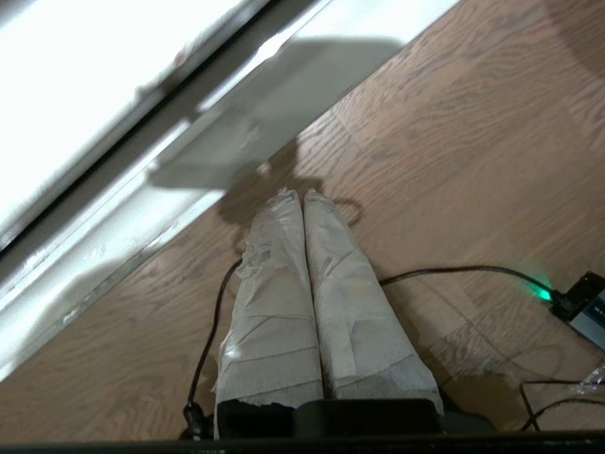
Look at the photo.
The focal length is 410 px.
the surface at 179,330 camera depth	79.4 centimeters
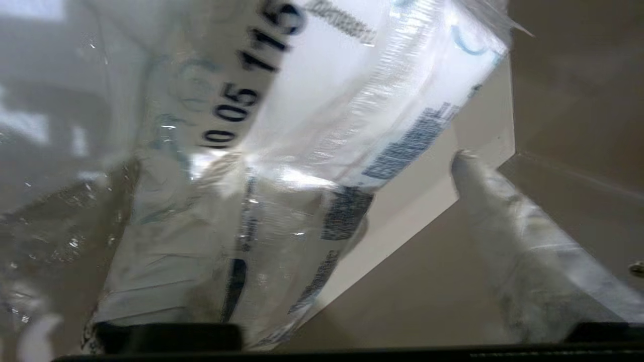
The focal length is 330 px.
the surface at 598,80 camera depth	17.8 centimeters
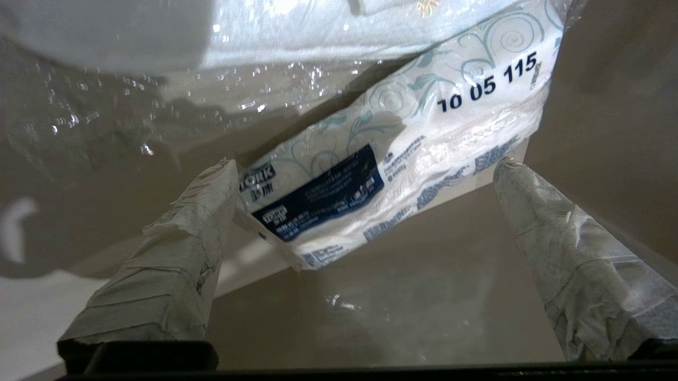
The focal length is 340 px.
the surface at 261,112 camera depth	18.9 centimeters
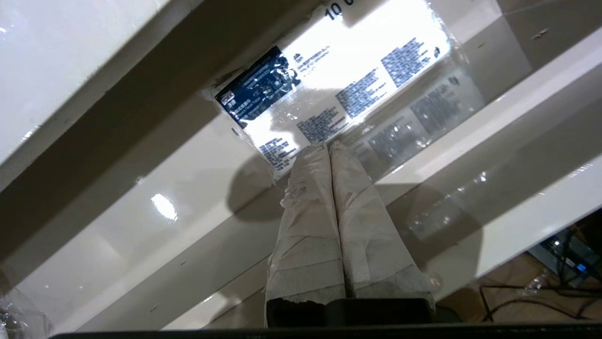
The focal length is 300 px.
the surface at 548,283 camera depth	80.4 centimeters
